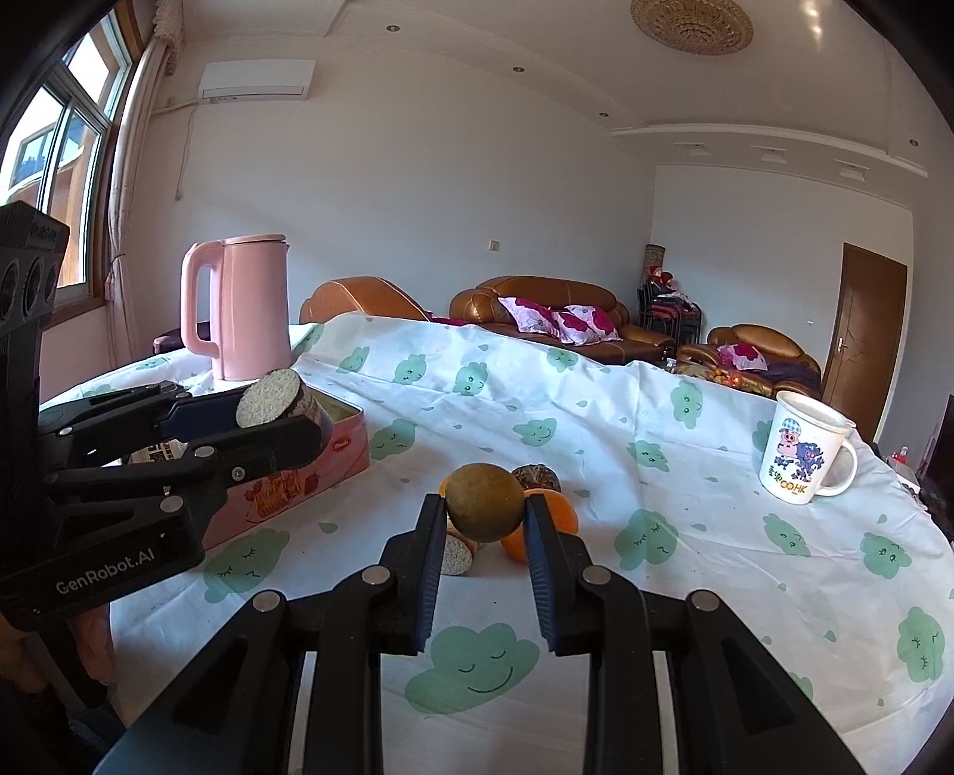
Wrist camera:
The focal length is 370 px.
Query: Suppose the round brownish-green fruit @ (485, 496) and the smooth round orange @ (564, 517) traded spots. Would the round brownish-green fruit @ (485, 496) then be nearer the camera than the smooth round orange @ (564, 517)?
Result: no
Query: If both were the same real size, which would look bigger in the photo: the round brownish-green fruit @ (485, 496) or the smooth round orange @ (564, 517)?
Result: the round brownish-green fruit
